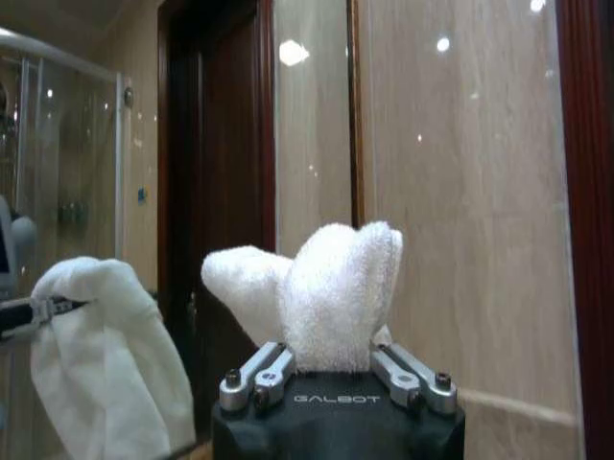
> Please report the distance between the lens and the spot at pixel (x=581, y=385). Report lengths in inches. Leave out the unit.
21.5
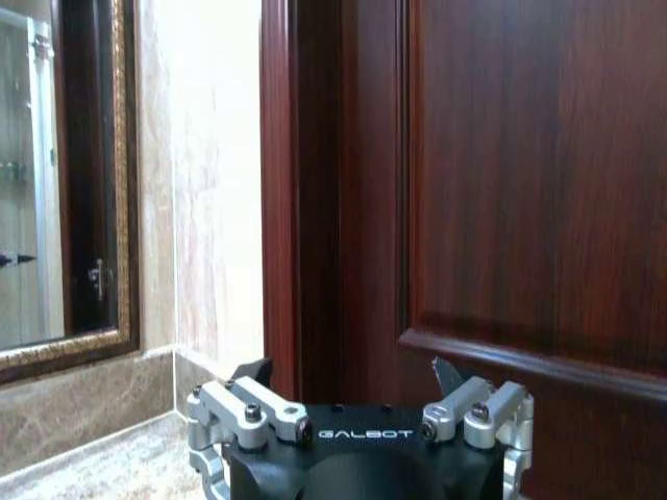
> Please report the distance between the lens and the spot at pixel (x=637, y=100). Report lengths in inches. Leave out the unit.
14.0
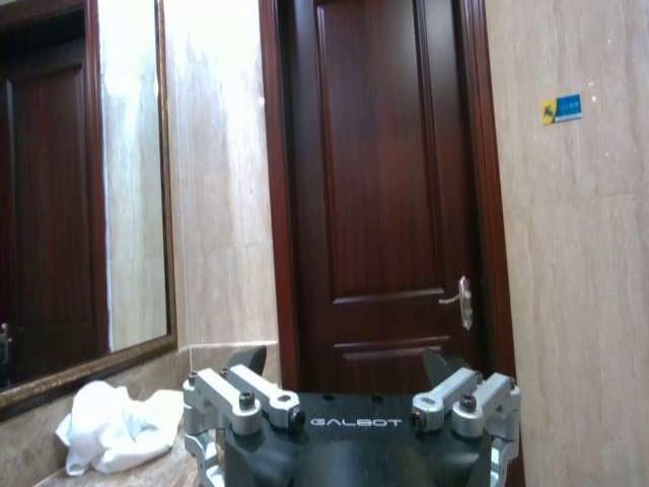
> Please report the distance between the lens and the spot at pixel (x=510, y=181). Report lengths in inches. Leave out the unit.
44.6
